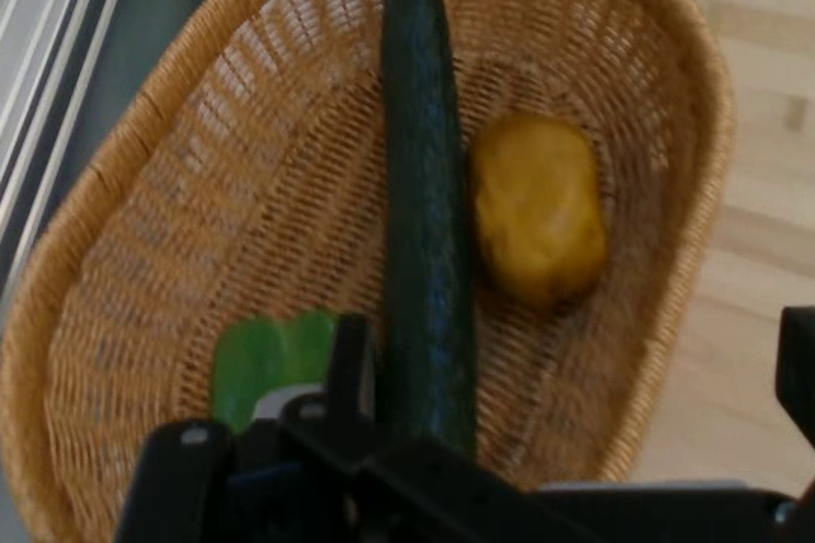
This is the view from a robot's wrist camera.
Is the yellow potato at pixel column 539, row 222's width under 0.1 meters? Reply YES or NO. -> YES
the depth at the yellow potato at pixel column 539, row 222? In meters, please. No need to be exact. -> 0.38 meters
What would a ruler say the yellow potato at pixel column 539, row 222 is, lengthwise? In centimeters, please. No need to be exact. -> 9 centimeters
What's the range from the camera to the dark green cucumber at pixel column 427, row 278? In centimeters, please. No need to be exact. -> 38 centimeters
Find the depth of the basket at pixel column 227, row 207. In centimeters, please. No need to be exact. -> 47 centimeters
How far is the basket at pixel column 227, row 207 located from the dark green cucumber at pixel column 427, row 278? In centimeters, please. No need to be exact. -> 14 centimeters
